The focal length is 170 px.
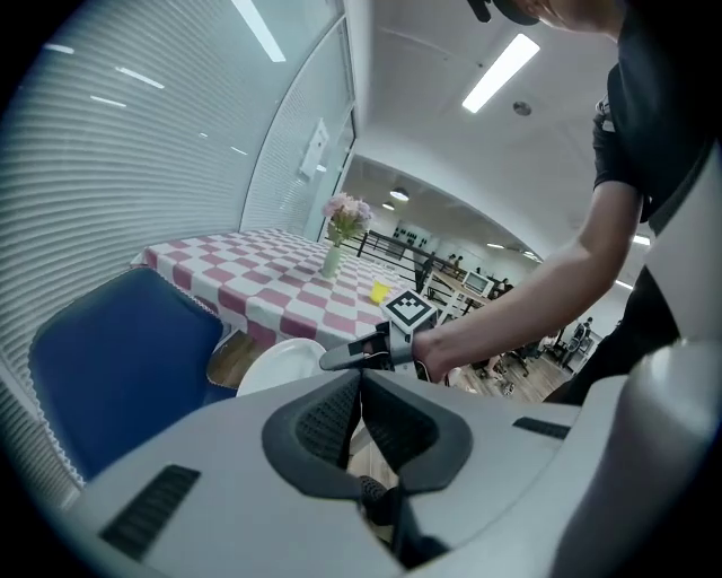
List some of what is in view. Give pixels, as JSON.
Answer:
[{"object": "plate", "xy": [282, 365]}]

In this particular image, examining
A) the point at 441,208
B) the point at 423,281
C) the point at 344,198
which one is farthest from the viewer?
the point at 441,208

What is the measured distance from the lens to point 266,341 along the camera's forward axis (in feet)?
1.238

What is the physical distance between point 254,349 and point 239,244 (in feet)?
2.667

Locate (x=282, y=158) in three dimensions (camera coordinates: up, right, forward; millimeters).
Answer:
(853, -527, 906)

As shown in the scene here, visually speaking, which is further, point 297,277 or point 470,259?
point 470,259

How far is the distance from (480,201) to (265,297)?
3.878 meters

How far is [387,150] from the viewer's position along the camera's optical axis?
253.4 centimetres

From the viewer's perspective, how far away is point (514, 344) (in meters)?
0.190

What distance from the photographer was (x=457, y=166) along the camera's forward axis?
8.348 feet

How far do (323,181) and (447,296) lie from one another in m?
3.166

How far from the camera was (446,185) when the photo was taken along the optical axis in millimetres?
2698

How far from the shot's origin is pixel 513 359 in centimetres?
243.1

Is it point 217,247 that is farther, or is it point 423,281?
point 423,281

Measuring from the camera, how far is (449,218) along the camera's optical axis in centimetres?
398.4

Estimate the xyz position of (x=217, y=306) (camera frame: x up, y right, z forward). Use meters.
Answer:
(-0.050, -0.369, 0.354)

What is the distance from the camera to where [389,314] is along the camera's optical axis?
24.5 cm

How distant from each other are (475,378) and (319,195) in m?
3.062
